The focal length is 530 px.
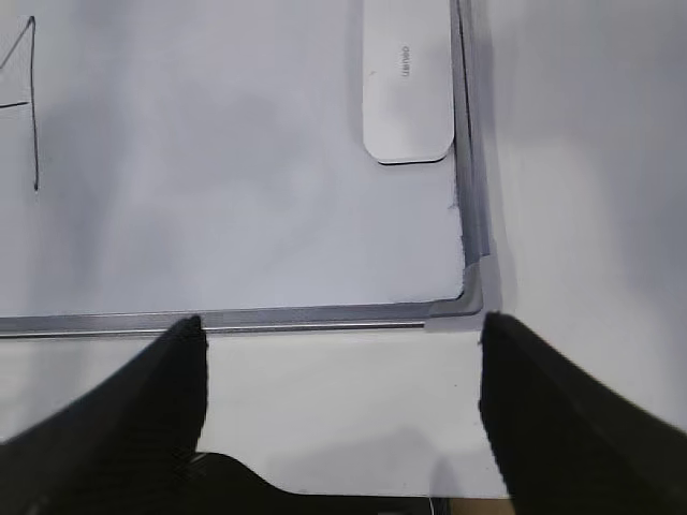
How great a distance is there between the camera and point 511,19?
387mm

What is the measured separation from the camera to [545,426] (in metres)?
0.09

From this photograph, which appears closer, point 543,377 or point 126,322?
point 543,377

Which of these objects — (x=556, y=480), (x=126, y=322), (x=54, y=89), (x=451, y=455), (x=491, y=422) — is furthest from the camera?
(x=54, y=89)

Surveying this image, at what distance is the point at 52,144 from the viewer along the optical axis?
0.44 m

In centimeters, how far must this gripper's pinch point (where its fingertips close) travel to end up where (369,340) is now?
23.5

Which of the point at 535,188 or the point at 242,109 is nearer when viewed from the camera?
the point at 535,188

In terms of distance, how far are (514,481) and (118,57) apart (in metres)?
0.45

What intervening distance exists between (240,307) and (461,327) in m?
0.15

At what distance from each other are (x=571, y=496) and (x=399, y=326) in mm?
263

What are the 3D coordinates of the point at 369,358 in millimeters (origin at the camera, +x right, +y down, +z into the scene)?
(16, 80, 349)

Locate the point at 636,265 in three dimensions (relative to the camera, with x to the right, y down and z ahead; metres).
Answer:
(0.182, 0.017, 0.332)

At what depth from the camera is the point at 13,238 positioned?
0.42 meters

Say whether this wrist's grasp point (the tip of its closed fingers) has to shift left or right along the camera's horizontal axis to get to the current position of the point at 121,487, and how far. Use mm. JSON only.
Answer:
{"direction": "left", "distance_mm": 33}

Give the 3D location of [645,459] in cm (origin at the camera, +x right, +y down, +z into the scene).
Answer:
(3.7, 2.8, 6.6)

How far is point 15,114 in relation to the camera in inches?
17.75

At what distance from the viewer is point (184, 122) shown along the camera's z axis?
416mm

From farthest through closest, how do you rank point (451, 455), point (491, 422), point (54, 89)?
1. point (54, 89)
2. point (451, 455)
3. point (491, 422)

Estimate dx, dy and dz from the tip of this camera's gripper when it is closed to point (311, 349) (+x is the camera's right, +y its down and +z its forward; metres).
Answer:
(-0.022, 0.050, 0.236)

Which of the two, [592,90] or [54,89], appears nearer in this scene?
[592,90]

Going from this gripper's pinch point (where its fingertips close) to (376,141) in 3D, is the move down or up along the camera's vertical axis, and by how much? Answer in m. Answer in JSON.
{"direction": "up", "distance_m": 0.091}

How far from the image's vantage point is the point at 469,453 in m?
0.32

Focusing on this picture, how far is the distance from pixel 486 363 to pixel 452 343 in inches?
9.27

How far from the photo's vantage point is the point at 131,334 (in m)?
0.38

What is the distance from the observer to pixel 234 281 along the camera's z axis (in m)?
0.38

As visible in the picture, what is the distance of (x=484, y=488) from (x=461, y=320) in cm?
10.0

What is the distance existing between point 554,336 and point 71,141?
0.39 metres
